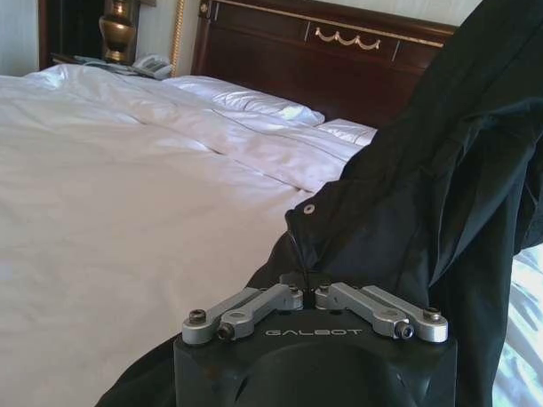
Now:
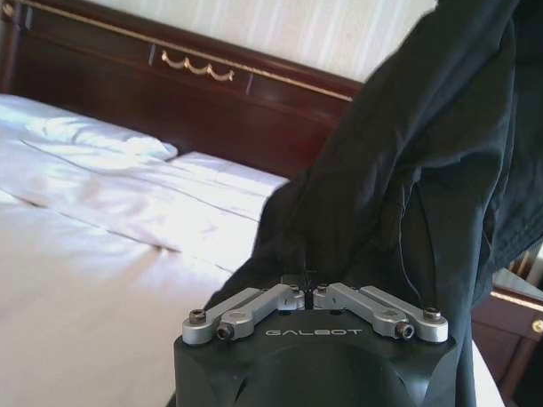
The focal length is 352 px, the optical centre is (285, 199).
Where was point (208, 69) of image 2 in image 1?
[356, 40]
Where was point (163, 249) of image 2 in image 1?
[301, 190]
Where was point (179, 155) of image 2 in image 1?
[325, 121]
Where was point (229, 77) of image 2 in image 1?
[376, 46]
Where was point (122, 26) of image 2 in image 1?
[284, 8]
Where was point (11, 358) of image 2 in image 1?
[210, 230]
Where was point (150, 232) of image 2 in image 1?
[293, 177]
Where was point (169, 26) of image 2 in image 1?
[323, 3]
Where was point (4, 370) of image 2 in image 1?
[207, 234]
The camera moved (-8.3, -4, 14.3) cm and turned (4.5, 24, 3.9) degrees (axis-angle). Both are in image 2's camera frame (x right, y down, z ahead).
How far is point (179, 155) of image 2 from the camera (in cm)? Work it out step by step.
Same point in image 1: (325, 121)
Lens distortion: small
With the camera's turn undone = (325, 121) rotated by (-4.5, -24, -3.9) degrees = (170, 150)
Parallax in x = 170 − 179 = -9 px, too small to triangulate
Depth ≈ 172.0 cm
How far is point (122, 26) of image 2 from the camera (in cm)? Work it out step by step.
Same point in image 1: (284, 8)
Lens distortion: small
With the camera's turn undone = (284, 8) rotated by (-4.5, -24, -3.9) degrees = (117, 31)
Parallax in x = 117 − 122 = -5 px, too small to triangulate
Depth ≈ 161.3 cm
